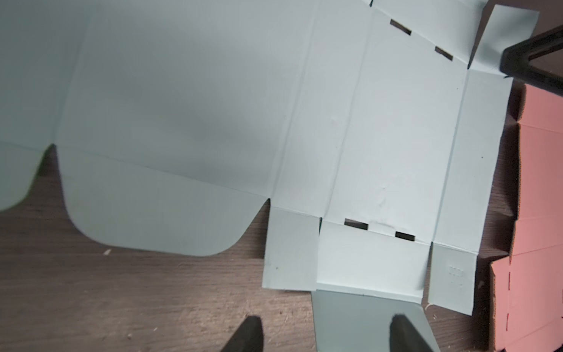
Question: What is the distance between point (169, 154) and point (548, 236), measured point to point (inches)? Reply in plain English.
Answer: The vector from point (169, 154) to point (548, 236) has a length of 16.6 inches.

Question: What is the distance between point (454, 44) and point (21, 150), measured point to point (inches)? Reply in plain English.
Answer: The vector from point (454, 44) to point (21, 150) has a length of 11.5 inches.

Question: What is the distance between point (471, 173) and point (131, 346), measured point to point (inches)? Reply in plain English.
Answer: The vector from point (471, 173) to point (131, 346) has a length of 10.3 inches.

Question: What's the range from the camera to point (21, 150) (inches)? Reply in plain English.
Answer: The range from the camera to point (21, 150) is 5.1 inches.

